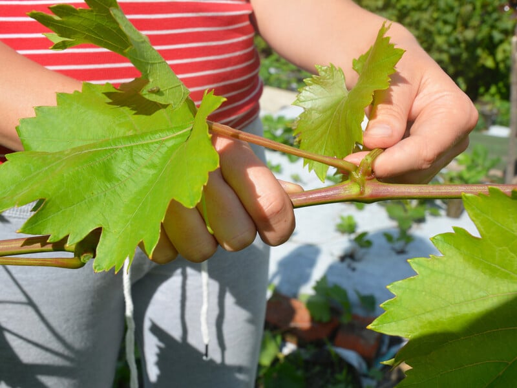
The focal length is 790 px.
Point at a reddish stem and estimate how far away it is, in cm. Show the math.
Location: (279, 146)
Opposite edges: (208, 125), (355, 168)
Span in the image = sqrt((355 - 208)^2 + (168 - 125)^2) = 153 px
True span ≈ 6.8 cm
Depth = focal length * true span / span in the image = 790 * 6.8 / 153 = 35.1 cm
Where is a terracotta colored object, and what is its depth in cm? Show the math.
Location: (297, 319)
Opposite edges: (267, 305), (331, 335)
Span in the image = sqrt((331 - 267)^2 + (335 - 305)^2) = 71 px
True span ≈ 9.2 cm
Depth = focal length * true span / span in the image = 790 * 9.2 / 71 = 102.4 cm
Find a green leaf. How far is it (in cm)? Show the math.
Location: (99, 118)
Opposite edges: (17, 129), (193, 105)
Span in the image = sqrt((193 - 17)^2 + (129 - 105)^2) = 178 px
True span ≈ 8.2 cm
Depth = focal length * true span / span in the image = 790 * 8.2 / 178 = 36.4 cm
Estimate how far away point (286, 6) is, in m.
0.544
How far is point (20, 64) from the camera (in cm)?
40.0
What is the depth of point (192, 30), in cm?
51.6
